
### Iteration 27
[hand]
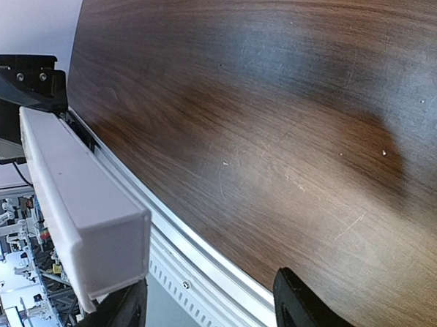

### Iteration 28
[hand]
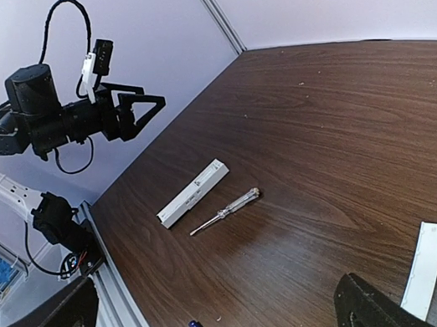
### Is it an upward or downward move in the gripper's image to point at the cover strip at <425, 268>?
down

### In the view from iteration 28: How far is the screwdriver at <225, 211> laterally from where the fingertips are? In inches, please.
0.7 inches to the right

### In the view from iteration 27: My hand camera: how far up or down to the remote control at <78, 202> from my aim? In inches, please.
2.0 inches up

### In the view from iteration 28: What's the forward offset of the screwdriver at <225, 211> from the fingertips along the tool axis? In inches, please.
11.5 inches

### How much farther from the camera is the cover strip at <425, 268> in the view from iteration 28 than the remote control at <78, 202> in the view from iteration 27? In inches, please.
5.9 inches

